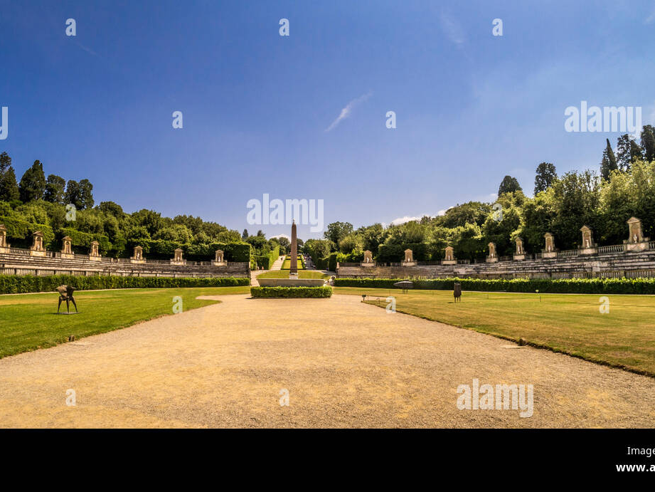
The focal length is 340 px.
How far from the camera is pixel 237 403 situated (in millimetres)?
5130

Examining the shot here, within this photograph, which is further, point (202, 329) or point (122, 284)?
point (122, 284)

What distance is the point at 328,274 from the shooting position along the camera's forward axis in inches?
2781

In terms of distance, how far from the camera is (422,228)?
7356cm

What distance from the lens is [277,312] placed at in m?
17.9

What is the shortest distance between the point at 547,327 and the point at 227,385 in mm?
11236

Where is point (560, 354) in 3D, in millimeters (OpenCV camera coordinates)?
(5530, 2631, 9058)

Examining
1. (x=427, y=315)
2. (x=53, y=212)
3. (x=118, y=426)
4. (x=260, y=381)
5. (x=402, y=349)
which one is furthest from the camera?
(x=53, y=212)

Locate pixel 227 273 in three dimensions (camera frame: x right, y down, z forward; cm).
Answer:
(-1784, 475, 5811)

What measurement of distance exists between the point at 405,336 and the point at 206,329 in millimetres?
7004

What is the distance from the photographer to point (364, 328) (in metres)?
13.1

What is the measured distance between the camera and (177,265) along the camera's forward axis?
56301mm

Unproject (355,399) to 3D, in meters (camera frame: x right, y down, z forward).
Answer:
(0.40, 2.44, 5.53)

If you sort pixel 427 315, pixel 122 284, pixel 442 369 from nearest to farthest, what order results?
pixel 442 369 < pixel 427 315 < pixel 122 284

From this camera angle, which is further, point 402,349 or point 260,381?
point 402,349

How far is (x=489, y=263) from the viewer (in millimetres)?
56824

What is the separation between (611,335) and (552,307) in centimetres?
919

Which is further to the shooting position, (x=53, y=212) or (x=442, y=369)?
(x=53, y=212)

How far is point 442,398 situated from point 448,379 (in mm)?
1154

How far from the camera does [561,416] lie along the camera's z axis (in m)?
5.19

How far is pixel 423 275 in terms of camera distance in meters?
60.1

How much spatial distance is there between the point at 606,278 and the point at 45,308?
148 ft

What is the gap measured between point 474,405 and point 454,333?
7060 millimetres
